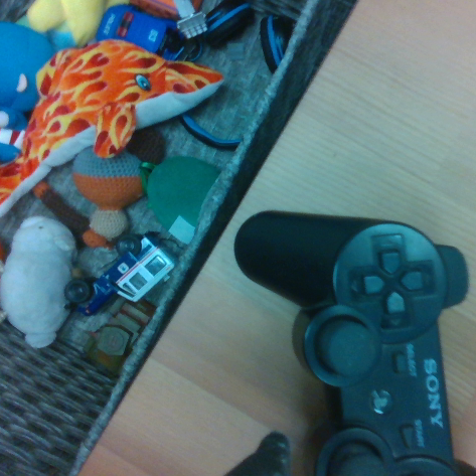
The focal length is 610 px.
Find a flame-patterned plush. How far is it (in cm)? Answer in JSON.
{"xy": [106, 89], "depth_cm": 64.1}
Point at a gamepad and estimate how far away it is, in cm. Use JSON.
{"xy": [371, 285], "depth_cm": 23.1}
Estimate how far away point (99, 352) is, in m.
0.69
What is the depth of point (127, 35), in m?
0.68
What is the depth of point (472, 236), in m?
0.28
